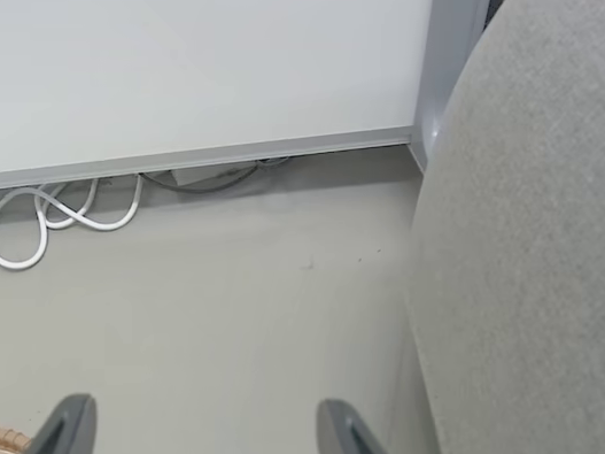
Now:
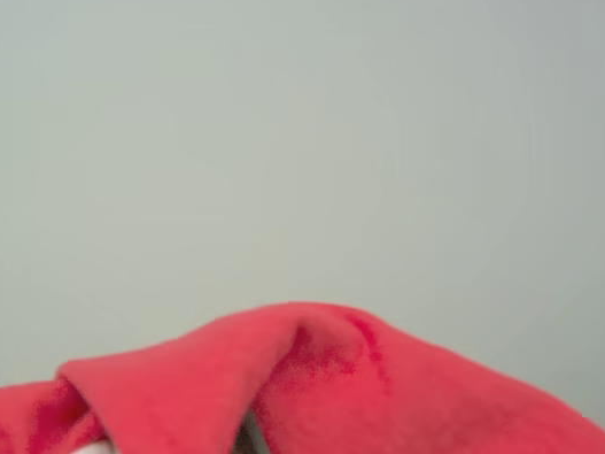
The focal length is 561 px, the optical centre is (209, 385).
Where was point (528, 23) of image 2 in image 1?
out of view
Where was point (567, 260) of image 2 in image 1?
out of view
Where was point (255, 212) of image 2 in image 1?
out of view
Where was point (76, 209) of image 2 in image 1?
out of view
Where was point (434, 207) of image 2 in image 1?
out of view
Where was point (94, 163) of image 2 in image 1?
out of view
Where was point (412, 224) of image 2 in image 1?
out of view
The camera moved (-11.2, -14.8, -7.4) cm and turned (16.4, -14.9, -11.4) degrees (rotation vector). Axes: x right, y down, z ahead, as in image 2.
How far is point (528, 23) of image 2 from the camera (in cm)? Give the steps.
In image 1: out of view, so can't triangulate
Estimated depth ~ 45.0 cm
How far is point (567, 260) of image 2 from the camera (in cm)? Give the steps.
In image 1: out of view, so can't triangulate
Estimated depth ~ 54.4 cm
